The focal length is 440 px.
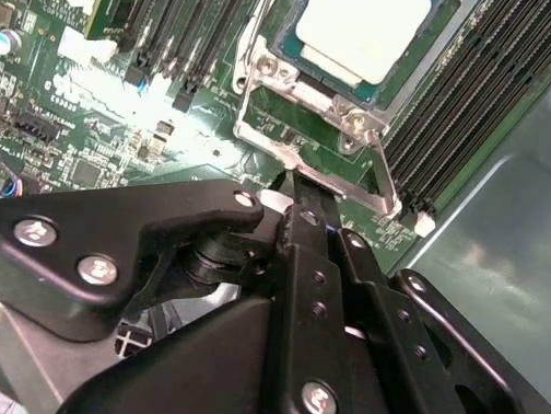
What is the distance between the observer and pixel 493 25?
180 mm

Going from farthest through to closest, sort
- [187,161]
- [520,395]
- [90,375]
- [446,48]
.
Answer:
1. [187,161]
2. [446,48]
3. [520,395]
4. [90,375]

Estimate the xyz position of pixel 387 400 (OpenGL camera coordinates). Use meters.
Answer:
(0.020, -0.035, -0.078)

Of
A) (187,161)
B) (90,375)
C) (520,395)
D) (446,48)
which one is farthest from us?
(187,161)

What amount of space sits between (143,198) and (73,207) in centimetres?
1.6

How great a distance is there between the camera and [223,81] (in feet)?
0.62

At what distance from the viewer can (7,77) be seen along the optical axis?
0.601 feet

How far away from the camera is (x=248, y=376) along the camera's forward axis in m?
0.07

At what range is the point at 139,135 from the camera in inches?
7.79

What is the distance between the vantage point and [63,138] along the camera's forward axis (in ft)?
0.65

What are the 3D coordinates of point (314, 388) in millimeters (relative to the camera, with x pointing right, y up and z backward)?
(6, -27, -64)

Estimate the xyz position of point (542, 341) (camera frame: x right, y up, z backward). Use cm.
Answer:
(9.1, -4.6, -14.6)

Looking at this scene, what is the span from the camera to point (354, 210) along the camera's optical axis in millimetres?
221

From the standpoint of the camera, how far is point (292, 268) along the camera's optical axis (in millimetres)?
91

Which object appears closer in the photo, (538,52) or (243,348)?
(243,348)

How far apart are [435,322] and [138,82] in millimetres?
137

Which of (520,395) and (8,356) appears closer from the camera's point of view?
(8,356)

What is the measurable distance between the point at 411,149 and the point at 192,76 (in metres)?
0.10

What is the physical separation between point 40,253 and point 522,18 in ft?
0.65

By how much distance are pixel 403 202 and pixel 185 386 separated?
16.6 cm

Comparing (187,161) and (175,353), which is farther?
(187,161)

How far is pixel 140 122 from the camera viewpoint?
19.5 centimetres

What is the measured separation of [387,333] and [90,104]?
163 millimetres
